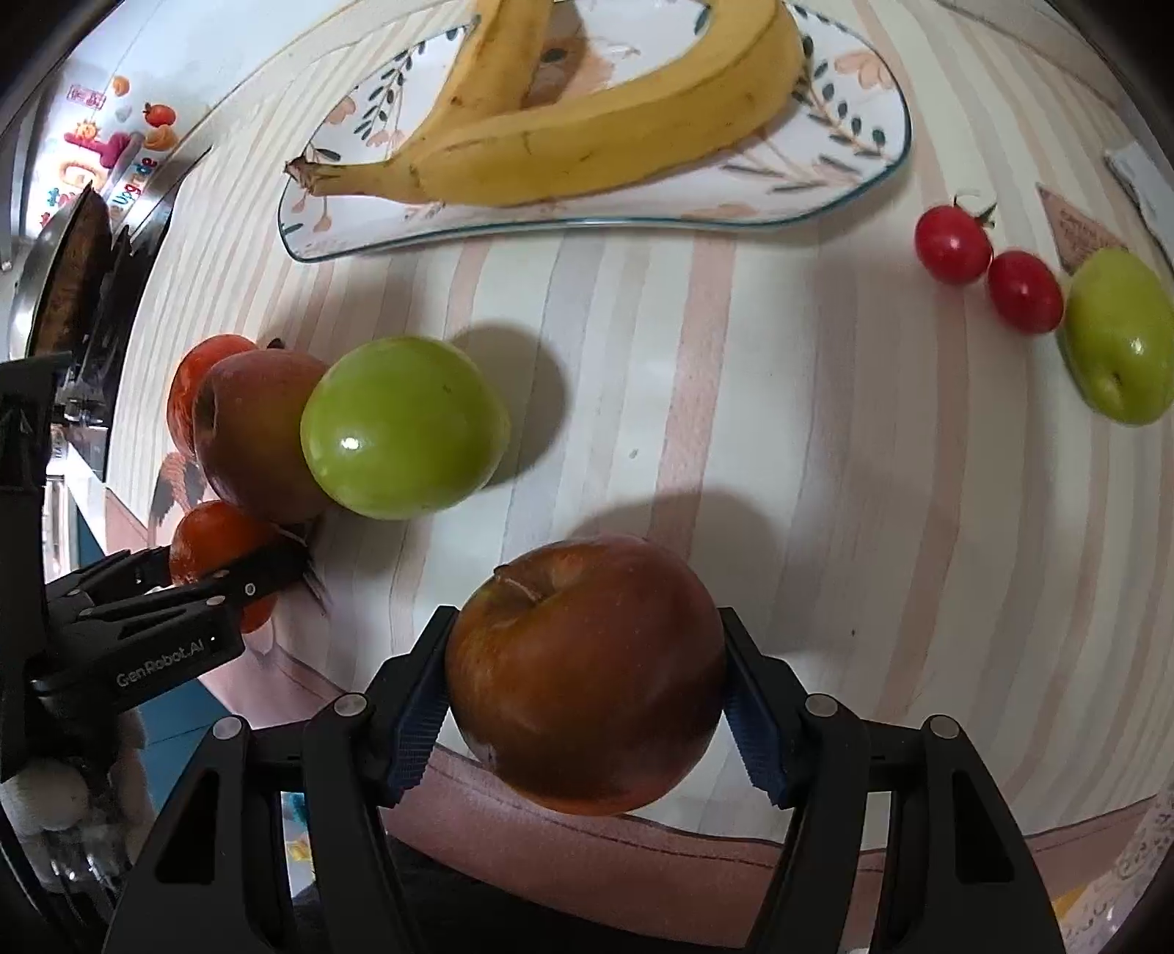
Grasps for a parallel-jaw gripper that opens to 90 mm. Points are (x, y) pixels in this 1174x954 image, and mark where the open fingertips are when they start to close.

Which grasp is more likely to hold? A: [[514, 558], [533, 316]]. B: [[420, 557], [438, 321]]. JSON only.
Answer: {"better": "B", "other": "slips"}

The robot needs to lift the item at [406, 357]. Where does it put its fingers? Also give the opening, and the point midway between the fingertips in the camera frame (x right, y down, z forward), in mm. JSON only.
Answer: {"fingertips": [[401, 554], [461, 318]], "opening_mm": 75, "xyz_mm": [-47, -19, 130]}

